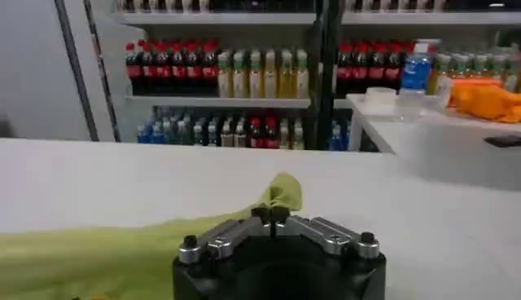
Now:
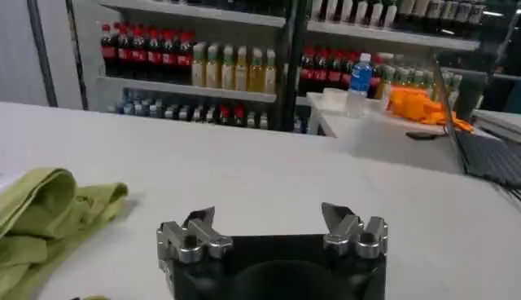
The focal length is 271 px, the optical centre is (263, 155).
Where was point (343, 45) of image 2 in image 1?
[384, 35]
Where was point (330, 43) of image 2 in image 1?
[369, 35]
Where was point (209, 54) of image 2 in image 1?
[235, 62]
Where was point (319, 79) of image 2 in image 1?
[359, 77]
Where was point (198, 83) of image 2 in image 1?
[225, 94]
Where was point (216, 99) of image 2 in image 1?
[246, 109]
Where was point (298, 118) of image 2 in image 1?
[337, 123]
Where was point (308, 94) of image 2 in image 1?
[347, 96]
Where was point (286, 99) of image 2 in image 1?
[322, 103]
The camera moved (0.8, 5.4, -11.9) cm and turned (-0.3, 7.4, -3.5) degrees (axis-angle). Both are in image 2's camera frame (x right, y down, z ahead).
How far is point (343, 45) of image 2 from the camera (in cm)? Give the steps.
In image 1: (384, 35)
Lens distortion: small
With the camera's turn undone = (384, 35) rotated by (0.3, -7.4, 3.5) degrees = (351, 45)
Shift in x = 351 - 343 = 8 px, too small to triangulate
Depth ≈ 156.7 cm
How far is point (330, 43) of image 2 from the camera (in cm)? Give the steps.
In image 1: (369, 35)
Lens distortion: small
With the camera's turn undone = (369, 35) rotated by (0.3, -7.4, 3.5) degrees = (337, 44)
Shift in x = 337 - 330 = 7 px, too small to triangulate
Depth ≈ 154.7 cm
